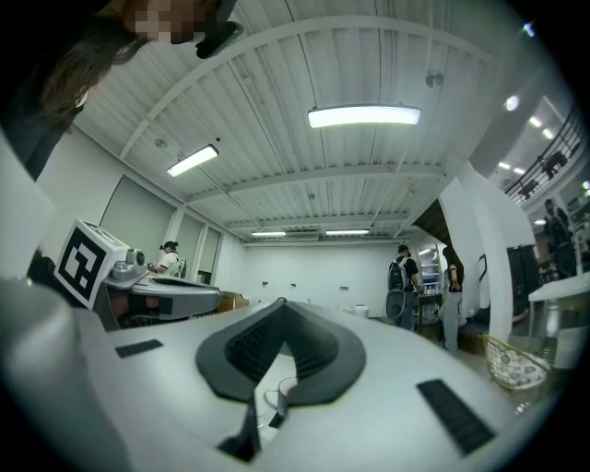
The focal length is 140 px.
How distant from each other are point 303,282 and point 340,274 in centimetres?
126.4

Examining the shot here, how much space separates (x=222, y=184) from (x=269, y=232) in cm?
210.4

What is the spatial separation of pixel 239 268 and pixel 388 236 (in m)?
5.550

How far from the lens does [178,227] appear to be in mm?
2985

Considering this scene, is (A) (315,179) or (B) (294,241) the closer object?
(A) (315,179)

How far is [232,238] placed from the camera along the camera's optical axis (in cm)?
499.3

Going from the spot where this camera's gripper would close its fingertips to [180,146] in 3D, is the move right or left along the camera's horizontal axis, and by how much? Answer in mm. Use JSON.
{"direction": "left", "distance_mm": 1785}

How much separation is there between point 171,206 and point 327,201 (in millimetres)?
3930

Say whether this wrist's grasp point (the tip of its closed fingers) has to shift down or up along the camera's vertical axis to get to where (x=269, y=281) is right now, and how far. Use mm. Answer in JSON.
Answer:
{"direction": "down", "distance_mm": 1616}

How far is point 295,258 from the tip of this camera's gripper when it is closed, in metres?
4.827

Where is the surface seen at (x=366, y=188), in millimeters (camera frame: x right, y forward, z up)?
(1513, 2468, 926)

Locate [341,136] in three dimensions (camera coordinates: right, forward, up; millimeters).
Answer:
(692, 1570, 1318)

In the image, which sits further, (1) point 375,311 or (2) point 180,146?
(1) point 375,311

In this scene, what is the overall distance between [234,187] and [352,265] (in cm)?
412.9

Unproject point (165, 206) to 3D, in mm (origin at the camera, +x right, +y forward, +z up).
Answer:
(-3150, 2795, 745)

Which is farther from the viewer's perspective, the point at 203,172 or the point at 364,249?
the point at 364,249

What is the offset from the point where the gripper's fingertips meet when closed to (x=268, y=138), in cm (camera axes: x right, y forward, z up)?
(-28.5, 158.7, 139.5)

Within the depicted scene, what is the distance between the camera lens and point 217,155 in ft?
5.224

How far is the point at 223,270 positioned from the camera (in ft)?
14.654

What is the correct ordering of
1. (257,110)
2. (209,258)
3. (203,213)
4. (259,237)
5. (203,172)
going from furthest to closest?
(259,237) → (209,258) → (203,213) → (203,172) → (257,110)

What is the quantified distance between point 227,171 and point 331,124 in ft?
6.458

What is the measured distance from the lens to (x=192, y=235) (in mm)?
3548

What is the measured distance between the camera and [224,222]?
444.6cm

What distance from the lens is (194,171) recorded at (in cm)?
227.1

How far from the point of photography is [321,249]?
4746 millimetres

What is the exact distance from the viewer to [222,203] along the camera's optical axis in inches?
133.34

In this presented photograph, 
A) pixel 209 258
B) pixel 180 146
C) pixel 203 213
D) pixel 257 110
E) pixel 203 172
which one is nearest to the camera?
pixel 257 110
